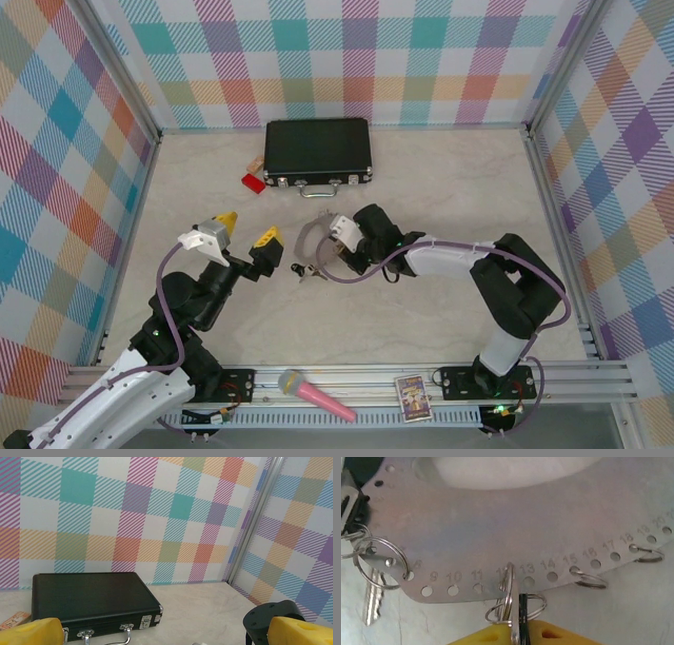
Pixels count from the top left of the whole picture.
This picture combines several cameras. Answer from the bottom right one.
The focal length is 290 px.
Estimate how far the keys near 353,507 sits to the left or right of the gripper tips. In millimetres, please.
Looks like 69 millimetres to the left.
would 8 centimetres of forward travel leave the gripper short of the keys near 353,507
no
